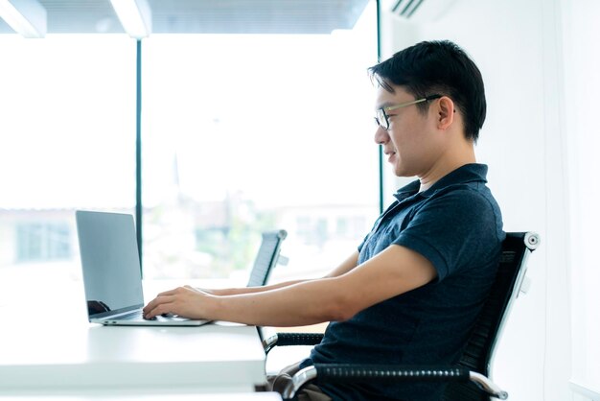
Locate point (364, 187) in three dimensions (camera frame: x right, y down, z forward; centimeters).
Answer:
(45, -9, 417)

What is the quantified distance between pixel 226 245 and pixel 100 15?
1.75m

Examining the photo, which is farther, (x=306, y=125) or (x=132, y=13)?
(x=306, y=125)

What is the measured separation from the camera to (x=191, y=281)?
3.26 metres

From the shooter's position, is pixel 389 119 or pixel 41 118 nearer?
pixel 389 119

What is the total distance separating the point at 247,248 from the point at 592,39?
264 cm

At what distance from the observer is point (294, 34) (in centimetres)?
427

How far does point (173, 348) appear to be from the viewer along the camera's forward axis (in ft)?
3.70

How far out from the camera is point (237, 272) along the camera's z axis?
159 inches

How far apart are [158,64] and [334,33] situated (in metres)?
1.25

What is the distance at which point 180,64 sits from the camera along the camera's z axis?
13.2ft

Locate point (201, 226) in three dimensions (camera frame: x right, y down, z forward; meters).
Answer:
(-0.68, 0.18, 4.13)

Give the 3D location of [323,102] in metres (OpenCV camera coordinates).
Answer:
(0.16, -0.67, 4.07)

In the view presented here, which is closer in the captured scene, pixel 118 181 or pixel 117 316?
pixel 117 316

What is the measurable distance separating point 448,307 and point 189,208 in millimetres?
3035

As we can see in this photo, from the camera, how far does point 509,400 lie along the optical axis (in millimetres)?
2590

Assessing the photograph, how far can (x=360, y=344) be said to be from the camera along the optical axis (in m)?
1.32

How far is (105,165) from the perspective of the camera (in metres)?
3.94

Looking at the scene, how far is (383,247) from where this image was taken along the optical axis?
1432 mm

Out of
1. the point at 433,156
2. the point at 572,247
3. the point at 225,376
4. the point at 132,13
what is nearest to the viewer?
the point at 225,376

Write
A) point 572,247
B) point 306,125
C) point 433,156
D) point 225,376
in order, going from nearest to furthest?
point 225,376
point 433,156
point 572,247
point 306,125

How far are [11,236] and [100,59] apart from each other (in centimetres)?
134

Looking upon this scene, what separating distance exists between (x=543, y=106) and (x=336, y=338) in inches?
56.2
